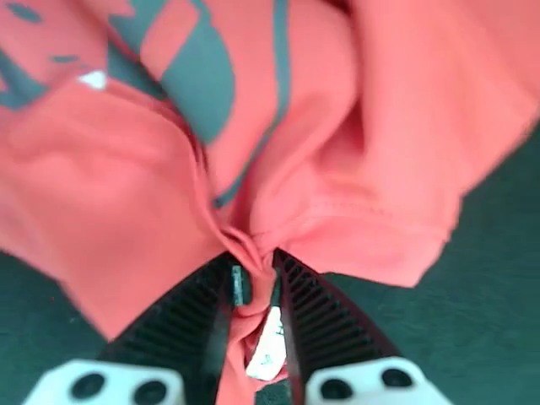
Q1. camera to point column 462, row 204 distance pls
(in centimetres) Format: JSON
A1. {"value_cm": 15.1}

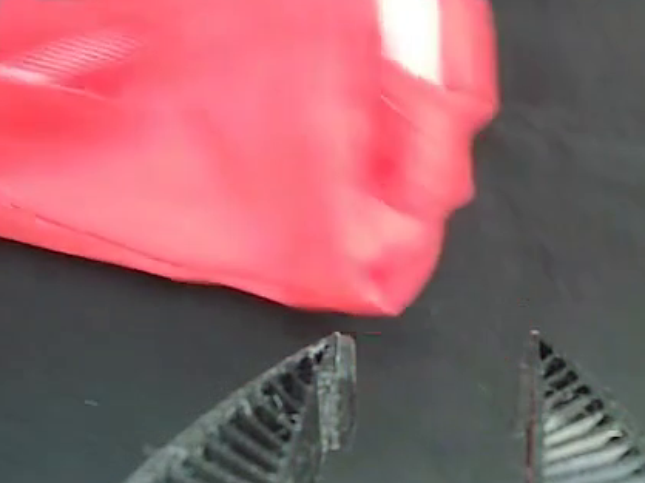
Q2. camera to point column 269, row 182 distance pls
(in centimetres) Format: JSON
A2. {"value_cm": 24.4}

